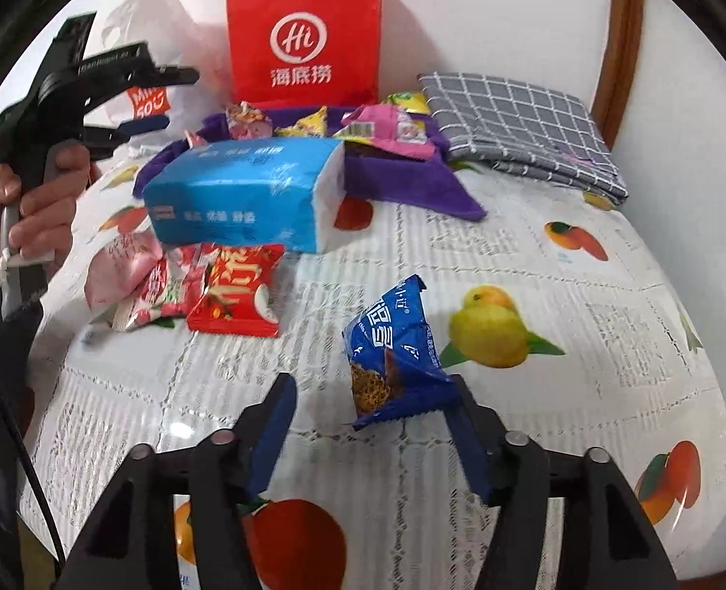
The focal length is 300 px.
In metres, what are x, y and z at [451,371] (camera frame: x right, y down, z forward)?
(0.046, 0.040, 0.146)

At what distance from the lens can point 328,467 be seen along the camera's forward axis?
0.114 metres

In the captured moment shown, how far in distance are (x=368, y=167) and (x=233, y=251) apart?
0.455 ft

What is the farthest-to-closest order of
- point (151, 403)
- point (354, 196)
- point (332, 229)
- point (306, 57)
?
point (306, 57) → point (354, 196) → point (332, 229) → point (151, 403)

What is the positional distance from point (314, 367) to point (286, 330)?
30 millimetres

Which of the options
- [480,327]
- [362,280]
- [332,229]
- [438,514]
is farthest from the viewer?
[332,229]

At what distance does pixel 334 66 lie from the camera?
0.336 metres

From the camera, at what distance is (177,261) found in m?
0.174

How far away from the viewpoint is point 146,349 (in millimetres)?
146

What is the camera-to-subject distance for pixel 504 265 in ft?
0.673

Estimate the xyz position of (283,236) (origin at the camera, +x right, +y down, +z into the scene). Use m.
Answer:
(-0.055, -0.041, 0.198)

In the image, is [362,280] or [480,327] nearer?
[480,327]

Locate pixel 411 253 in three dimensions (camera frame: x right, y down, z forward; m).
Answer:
(0.035, -0.030, 0.211)

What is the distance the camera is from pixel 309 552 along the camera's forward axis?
87mm

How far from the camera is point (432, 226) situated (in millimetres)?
234

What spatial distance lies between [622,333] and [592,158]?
1.211ft

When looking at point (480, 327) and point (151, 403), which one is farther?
point (480, 327)

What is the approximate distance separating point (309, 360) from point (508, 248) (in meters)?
0.177

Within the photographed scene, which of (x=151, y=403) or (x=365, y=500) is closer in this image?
(x=365, y=500)

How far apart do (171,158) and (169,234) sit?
0.166 m

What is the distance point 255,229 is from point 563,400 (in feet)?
0.740

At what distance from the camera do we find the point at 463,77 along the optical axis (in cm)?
38.1

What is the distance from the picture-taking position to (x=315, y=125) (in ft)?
0.836
